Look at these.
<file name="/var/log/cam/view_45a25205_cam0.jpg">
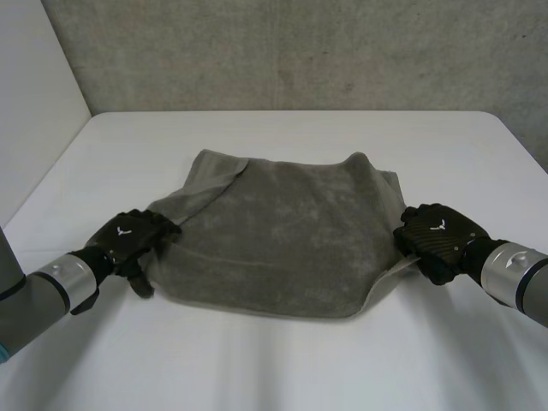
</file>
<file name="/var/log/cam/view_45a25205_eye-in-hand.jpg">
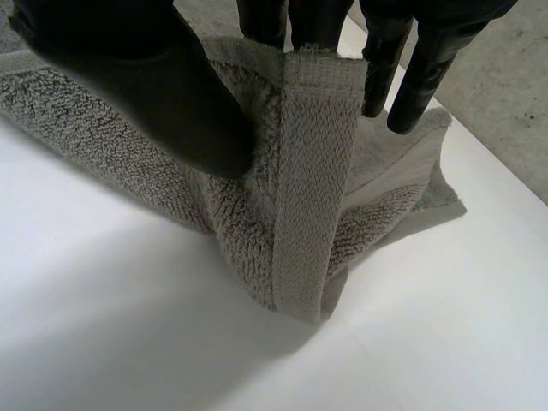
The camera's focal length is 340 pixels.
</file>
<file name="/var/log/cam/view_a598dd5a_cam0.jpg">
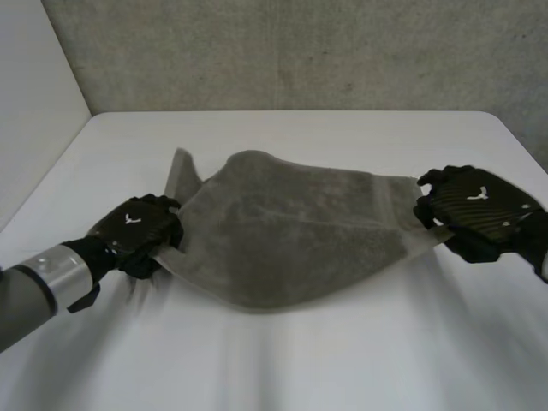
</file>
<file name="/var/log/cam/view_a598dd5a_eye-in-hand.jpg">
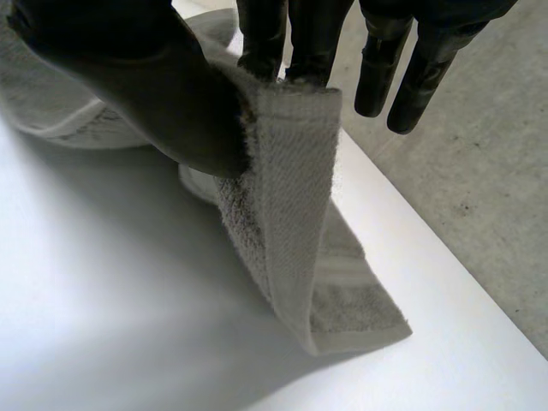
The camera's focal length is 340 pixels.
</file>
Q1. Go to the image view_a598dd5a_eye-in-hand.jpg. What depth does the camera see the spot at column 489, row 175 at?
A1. About 60.6 cm

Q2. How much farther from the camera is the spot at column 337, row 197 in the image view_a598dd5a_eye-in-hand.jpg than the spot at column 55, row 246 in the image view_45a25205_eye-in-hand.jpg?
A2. 34.4 cm

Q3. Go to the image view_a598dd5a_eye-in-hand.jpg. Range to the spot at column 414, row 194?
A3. About 70.0 cm

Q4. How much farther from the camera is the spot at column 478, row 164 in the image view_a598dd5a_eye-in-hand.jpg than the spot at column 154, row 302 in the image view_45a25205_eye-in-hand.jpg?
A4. 36.4 cm

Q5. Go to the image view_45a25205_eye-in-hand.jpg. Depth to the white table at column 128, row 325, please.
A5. About 24.1 cm

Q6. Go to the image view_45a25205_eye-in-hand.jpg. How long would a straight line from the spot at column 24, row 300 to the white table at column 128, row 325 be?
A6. About 7.1 cm

